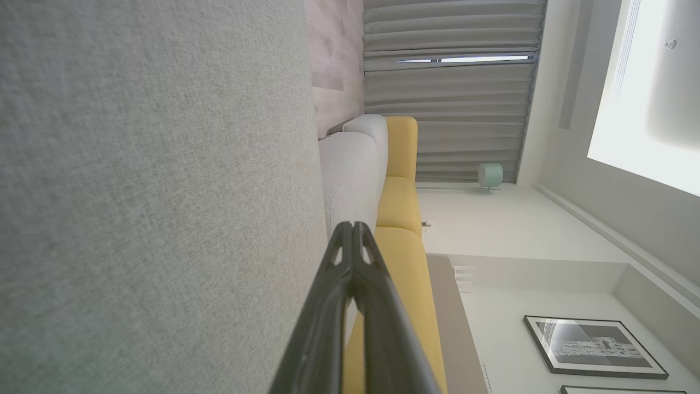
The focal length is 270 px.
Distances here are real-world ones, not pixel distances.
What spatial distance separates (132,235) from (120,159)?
0.039 metres

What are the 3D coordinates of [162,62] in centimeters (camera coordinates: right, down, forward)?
(-10.2, -8.0, 14.2)

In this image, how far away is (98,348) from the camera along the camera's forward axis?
0.119 meters

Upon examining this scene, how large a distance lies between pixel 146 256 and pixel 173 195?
3.7 cm

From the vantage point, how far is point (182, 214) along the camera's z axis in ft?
0.531

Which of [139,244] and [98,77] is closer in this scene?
[98,77]

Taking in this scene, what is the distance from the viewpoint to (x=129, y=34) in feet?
0.412

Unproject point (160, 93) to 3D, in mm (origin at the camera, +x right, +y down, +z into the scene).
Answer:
(-104, -64, 144)

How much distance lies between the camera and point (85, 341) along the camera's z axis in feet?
0.371

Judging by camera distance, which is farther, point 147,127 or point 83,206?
point 147,127

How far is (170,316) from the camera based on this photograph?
0.156m

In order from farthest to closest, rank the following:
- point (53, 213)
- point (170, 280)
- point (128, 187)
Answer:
point (170, 280), point (128, 187), point (53, 213)

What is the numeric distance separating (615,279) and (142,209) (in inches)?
89.86

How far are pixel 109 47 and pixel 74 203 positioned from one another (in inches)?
2.93

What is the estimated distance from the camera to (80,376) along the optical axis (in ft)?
0.361

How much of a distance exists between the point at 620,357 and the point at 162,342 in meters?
1.823

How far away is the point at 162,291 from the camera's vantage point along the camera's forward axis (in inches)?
5.99

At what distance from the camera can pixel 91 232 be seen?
0.384 feet

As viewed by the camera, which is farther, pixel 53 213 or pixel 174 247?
pixel 174 247

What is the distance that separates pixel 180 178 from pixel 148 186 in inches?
0.71

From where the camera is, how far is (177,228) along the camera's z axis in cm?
15.9

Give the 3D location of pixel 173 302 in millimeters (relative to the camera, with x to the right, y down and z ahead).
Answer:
(-106, 57, 158)

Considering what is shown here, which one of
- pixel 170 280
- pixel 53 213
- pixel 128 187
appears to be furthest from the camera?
pixel 170 280
